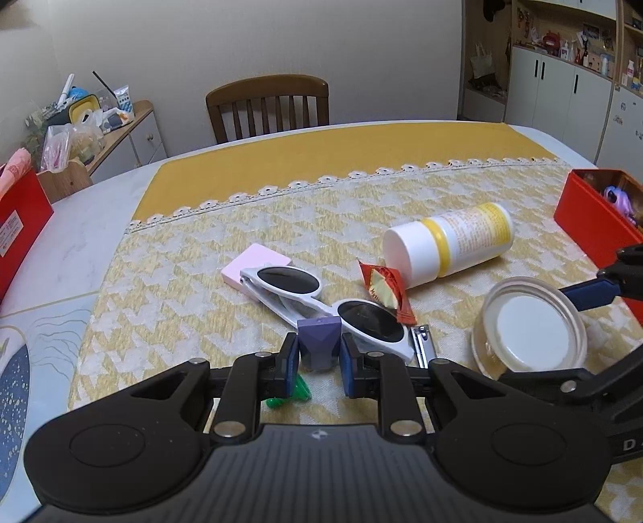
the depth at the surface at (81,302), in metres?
Depth: 0.235 m.

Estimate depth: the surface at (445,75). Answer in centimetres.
Around 103.3 cm.

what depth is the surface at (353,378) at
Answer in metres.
The surface at (353,378) sits about 0.098 m away.

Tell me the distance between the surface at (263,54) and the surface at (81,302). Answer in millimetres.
1010 mm or so.

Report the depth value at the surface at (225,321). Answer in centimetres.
Roughly 20.8 cm from the viewpoint.

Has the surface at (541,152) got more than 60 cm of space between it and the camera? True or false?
False.

